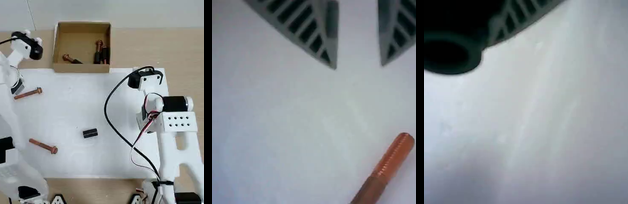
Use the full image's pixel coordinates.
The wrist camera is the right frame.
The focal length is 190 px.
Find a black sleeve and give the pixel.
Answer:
[442,53]

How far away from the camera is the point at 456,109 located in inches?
8.21

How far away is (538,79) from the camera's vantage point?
0.645ft

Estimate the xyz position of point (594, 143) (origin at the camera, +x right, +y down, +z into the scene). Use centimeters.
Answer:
(7.6, 4.6, 21.1)

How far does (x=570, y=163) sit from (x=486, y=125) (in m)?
0.10

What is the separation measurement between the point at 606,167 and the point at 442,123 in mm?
191

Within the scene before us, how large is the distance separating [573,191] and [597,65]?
5.84 inches

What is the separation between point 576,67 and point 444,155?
17.5 cm

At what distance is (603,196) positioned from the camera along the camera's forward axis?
22.7 centimetres

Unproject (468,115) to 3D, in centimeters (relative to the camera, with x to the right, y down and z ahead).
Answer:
(-6.2, 1.5, 21.0)

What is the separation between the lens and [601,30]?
0.18 m

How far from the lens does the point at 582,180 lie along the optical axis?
0.732 ft

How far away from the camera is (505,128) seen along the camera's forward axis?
0.694ft

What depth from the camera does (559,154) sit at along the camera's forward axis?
217mm

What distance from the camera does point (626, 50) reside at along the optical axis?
0.609 ft
